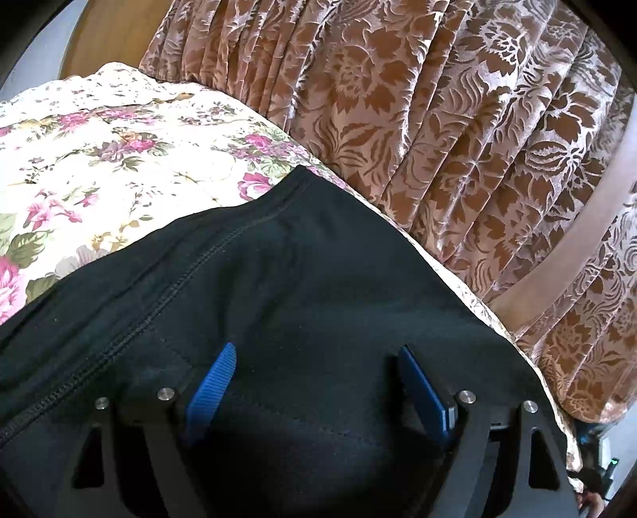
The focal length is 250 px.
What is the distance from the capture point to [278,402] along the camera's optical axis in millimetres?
101

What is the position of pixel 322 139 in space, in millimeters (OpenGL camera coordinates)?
(11, 257, -405)

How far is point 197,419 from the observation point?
63 millimetres

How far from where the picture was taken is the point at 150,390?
7.6 cm

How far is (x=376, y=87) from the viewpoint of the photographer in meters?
0.297

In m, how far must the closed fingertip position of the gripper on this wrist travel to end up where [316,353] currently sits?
0.008

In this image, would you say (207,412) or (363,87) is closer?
(207,412)

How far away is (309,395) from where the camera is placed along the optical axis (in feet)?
0.354

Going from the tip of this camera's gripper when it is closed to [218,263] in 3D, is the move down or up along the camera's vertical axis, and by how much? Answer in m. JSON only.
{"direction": "up", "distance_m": 0.043}

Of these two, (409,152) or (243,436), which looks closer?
(243,436)

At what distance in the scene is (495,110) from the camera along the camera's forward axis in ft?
0.795

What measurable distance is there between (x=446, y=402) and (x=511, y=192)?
0.441m

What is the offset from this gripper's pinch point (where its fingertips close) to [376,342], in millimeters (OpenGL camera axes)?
(36, -4, -9)

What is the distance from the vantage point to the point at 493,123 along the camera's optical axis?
0.259 m

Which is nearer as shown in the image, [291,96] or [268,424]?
[268,424]

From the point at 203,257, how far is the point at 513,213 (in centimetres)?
47.1

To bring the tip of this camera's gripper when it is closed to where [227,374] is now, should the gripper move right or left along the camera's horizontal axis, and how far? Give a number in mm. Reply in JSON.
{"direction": "left", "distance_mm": 39}

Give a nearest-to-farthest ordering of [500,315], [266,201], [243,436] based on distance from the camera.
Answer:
[243,436]
[266,201]
[500,315]

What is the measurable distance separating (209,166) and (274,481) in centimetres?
25.1

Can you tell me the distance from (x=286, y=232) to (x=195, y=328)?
3.76 inches

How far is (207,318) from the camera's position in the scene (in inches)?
4.57

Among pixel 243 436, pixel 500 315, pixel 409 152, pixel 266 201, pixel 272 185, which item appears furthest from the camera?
pixel 500 315

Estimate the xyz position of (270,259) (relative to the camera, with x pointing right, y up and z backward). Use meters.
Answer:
(-0.029, 0.011, -0.155)

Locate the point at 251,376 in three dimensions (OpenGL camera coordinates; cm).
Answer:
(-3.1, -4.7, -10.7)

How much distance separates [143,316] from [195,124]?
28.7 centimetres

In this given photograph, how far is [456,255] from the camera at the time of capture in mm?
440

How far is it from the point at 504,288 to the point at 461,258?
0.130 m
